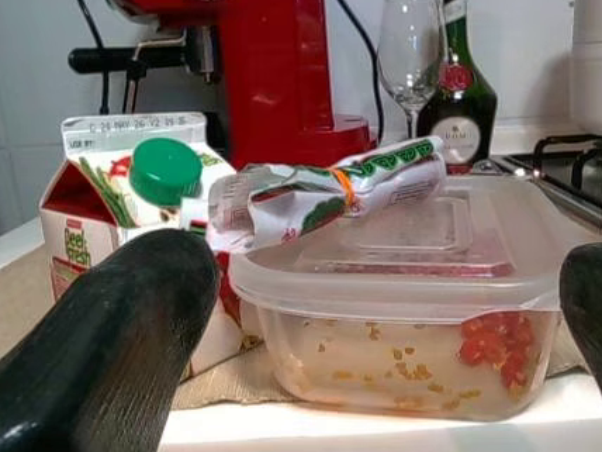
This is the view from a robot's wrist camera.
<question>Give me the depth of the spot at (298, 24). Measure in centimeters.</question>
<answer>54.7cm</answer>
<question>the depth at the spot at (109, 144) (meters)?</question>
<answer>0.237m</answer>
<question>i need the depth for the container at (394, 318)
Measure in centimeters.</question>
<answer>17.9cm</answer>
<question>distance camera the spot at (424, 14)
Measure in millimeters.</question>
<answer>604mm</answer>
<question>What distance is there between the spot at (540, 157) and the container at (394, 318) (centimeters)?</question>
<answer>49.2cm</answer>
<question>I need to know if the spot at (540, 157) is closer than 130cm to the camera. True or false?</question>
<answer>true</answer>
